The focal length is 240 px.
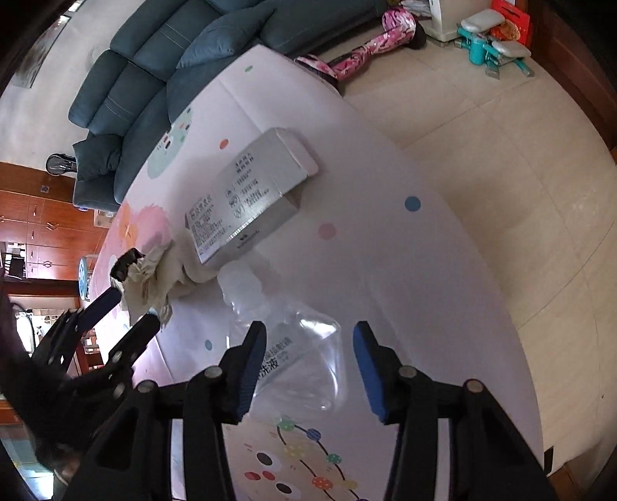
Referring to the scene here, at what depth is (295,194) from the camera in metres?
0.17

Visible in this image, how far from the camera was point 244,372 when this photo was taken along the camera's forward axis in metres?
0.08

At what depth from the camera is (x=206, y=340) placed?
19.7cm

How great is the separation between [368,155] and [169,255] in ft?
0.60

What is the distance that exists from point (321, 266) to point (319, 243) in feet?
0.05

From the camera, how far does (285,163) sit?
0.15m

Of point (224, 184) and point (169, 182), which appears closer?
point (224, 184)

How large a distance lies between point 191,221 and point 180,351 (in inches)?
5.49

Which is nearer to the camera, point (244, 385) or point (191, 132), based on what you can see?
point (244, 385)

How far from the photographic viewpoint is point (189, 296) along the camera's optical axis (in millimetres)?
210

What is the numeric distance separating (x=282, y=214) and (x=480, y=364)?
169 mm

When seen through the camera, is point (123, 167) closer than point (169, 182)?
No

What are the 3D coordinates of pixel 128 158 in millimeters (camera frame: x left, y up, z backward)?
(1012, 593, -925)

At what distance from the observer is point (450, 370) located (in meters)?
0.12

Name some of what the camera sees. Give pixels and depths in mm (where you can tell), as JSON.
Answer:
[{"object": "tile floor", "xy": [501, 154]}, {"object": "paper", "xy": [162, 277], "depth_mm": 177}, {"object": "clear plastic bottle", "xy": [293, 347]}, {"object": "carton", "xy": [246, 200], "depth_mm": 159}]

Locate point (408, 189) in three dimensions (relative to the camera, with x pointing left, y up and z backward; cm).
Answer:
(-6.2, 4.8, -13.5)

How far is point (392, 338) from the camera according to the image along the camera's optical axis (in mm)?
135

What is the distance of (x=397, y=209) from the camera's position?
13.8 centimetres
